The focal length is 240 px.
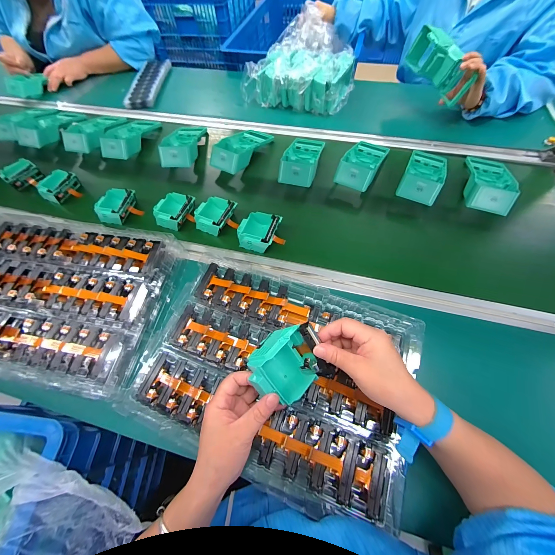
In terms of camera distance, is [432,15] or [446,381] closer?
[446,381]

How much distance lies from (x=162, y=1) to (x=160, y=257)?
5.688 feet

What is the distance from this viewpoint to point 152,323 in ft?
1.34

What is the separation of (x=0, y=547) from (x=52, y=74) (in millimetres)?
1244

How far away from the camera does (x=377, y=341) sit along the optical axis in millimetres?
263

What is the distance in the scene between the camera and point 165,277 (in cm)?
42.8

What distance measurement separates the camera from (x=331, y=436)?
1.019 feet

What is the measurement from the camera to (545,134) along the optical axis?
2.140 ft

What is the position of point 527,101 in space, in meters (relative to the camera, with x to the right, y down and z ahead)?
(0.672, -0.474, 0.657)

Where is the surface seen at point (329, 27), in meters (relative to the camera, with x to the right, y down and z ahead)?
(0.189, -0.910, 0.887)

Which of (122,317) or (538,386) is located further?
(538,386)

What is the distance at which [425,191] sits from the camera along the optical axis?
52.0cm

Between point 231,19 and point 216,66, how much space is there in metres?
0.23

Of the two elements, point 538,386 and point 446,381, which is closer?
point 538,386

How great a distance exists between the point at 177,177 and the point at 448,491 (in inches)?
30.51

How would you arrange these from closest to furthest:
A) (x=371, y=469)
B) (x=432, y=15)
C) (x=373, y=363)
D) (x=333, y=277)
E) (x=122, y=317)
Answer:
(x=373, y=363), (x=371, y=469), (x=122, y=317), (x=333, y=277), (x=432, y=15)

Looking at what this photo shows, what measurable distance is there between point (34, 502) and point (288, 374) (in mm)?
327

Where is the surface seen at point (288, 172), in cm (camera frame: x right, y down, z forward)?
(2.5, -23.7, 55.2)

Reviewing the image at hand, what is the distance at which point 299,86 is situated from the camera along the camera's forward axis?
0.68m

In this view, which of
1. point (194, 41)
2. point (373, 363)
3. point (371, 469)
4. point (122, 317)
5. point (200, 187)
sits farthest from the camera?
point (194, 41)

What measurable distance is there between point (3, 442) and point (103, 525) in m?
0.17

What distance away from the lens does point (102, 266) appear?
0.42 meters

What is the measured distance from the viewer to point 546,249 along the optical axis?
1.716ft
